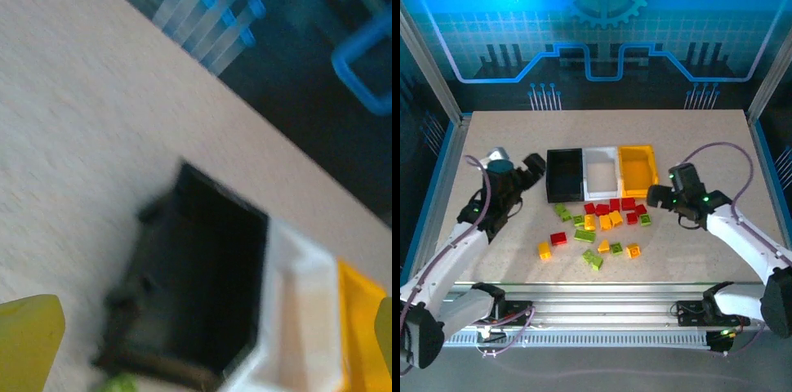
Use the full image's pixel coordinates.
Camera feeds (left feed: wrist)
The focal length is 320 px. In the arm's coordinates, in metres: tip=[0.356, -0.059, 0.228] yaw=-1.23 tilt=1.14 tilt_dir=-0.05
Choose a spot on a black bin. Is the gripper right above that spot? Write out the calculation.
Black bin: at (198, 278)
Going straight down, the gripper lands at: (38, 349)
Gap right in the image ≈ 0.142 m
Gap up in the image ≈ 0.080 m
Image right, in the arm's axes = (cos(yaw), sin(yaw)) = (cos(-1.23), sin(-1.23)) = (0.334, -0.942)
Image up, in the arm's axes = (-sin(yaw), cos(yaw)) = (0.942, 0.334)
Move = gap right × image right + gap up × image up = 0.142 × (0.334, -0.942) + 0.080 × (0.942, 0.334) = (0.123, -0.107) m
New position = tip + move = (0.356, -0.059) + (0.123, -0.107) = (0.479, -0.166) m
Distance to move = √(0.123² + (-0.107)²) = 0.163 m
Lined up (within 0.02 m)? 0.163 ≥ 0.02, so no
